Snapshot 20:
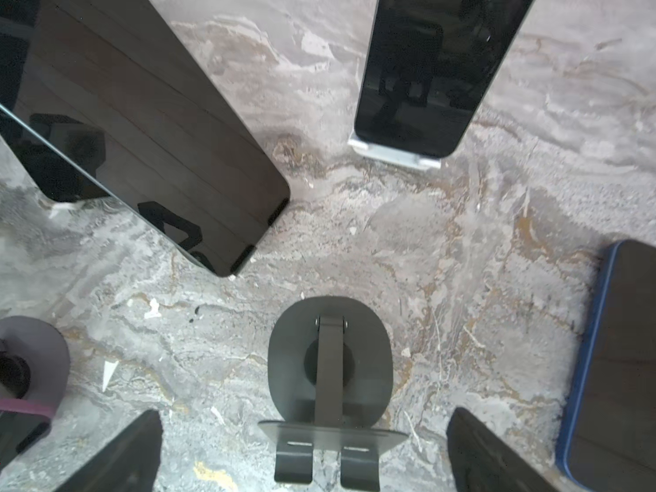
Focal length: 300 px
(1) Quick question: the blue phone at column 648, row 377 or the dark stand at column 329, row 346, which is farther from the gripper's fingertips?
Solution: blue phone
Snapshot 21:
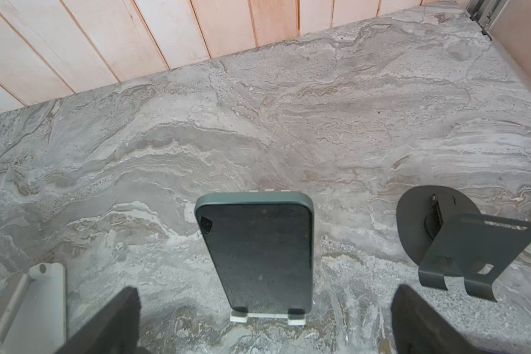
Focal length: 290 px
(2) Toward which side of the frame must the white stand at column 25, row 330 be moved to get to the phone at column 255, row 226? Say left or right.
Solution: right
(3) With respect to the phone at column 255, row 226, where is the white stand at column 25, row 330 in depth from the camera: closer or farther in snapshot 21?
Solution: farther
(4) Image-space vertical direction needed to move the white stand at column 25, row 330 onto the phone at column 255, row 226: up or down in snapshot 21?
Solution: up
